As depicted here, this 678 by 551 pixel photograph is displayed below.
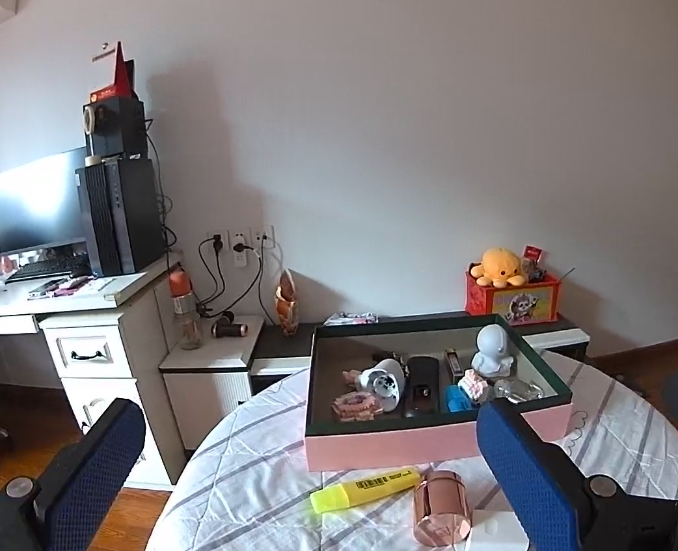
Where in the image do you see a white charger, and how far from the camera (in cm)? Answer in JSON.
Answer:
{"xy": [496, 534], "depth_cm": 24.8}

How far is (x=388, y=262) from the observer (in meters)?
1.521

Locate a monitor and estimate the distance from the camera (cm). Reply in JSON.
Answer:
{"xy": [41, 207], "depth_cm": 124.7}

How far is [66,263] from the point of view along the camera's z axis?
1.284 metres

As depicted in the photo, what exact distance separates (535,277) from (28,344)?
2.362 m

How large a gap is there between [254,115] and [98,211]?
65.3 cm

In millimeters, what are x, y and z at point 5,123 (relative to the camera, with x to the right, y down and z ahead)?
(-1542, -736, 1294)

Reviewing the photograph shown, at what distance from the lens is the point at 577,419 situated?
392 millimetres

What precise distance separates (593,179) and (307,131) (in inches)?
48.63

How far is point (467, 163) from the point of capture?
1.439m

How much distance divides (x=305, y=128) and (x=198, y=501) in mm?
1307

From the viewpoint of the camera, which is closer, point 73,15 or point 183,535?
point 183,535

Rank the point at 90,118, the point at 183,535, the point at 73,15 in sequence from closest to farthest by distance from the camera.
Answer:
the point at 183,535
the point at 90,118
the point at 73,15

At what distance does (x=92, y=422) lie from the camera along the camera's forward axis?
1.056 metres

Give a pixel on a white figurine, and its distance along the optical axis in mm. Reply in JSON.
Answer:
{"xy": [493, 352], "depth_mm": 490}

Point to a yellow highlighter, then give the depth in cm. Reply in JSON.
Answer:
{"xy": [363, 488], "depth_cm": 32.3}

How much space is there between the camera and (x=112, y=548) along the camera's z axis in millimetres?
879

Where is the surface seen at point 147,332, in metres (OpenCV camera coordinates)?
(-0.590, 0.176, 1.131)

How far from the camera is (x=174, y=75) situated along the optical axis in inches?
51.53

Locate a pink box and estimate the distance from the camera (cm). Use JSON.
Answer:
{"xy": [382, 443], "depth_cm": 35.9}

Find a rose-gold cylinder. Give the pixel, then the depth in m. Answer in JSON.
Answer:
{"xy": [439, 508], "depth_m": 0.265}

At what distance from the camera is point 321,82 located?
134.9cm

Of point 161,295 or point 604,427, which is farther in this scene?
point 161,295
